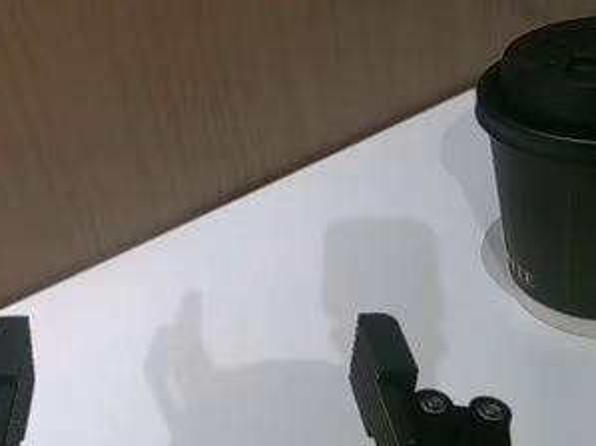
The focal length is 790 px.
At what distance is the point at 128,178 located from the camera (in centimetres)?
40.0

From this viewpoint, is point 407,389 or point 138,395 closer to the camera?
point 407,389

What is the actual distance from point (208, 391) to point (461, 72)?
29.0cm

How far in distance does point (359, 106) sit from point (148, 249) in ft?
0.517

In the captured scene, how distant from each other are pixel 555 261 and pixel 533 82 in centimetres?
7.2

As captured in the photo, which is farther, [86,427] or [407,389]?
[86,427]

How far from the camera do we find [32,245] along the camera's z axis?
15.06 inches

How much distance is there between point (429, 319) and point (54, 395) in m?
0.161

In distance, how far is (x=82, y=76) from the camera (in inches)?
14.15

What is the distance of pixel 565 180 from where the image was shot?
0.935 feet

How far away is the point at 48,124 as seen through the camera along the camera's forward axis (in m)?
0.359

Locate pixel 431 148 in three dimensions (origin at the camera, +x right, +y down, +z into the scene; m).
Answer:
(0.073, -0.043, 0.458)

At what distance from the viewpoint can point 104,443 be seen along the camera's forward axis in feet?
0.991

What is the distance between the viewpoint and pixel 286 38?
0.422 m

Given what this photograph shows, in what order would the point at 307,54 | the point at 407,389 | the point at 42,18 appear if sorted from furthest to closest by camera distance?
the point at 307,54, the point at 42,18, the point at 407,389

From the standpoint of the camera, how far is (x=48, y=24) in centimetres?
33.8

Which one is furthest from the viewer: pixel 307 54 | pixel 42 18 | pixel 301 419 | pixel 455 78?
pixel 455 78

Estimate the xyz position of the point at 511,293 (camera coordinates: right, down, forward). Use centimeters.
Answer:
(8.8, 2.9, 35.4)

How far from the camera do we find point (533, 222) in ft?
1.013

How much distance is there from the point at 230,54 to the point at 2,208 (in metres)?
0.140

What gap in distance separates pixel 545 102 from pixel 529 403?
0.108 meters

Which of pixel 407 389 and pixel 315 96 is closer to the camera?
pixel 407 389

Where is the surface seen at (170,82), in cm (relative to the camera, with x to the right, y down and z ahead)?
(-6.5, -7.1, 39.0)
